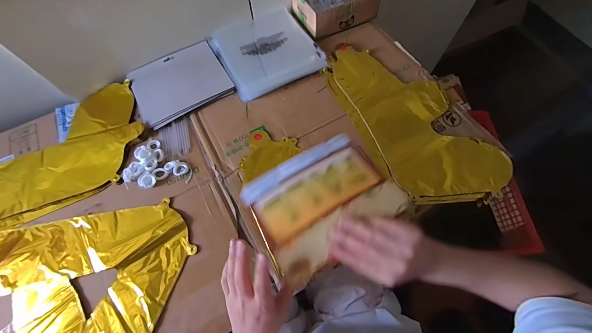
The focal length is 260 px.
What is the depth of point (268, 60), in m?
0.614
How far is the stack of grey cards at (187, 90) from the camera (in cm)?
58.3
